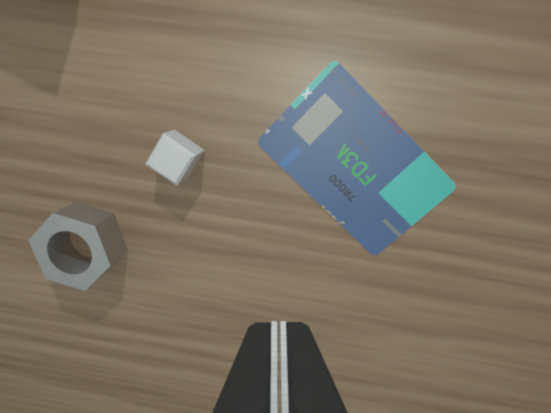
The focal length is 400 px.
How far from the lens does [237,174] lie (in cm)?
20.7

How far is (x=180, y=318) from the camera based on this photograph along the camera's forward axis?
23.7 cm

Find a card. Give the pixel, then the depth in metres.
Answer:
(355, 160), 0.198 metres

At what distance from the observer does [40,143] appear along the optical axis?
0.213 meters

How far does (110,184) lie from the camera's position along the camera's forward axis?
216 millimetres

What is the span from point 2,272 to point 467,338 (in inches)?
10.63

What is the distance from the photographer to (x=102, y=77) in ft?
0.655

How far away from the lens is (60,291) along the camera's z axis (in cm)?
24.0

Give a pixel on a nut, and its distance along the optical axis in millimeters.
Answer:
(63,251), 221 millimeters

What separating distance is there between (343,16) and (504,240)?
0.134 metres

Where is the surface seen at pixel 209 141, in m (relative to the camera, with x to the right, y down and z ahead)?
(-0.033, -0.033, 0.204)

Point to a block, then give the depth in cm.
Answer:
(174, 157), 18.9 cm

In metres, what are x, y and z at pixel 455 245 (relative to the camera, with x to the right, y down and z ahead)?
(0.092, 0.020, 0.206)

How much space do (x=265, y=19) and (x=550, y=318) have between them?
0.210 metres

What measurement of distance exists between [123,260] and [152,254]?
0.018 meters

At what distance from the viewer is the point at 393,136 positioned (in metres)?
0.193

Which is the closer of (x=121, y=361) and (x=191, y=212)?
(x=191, y=212)

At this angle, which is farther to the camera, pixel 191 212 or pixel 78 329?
pixel 78 329

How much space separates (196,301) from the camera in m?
0.232

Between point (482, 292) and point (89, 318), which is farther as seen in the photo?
point (89, 318)
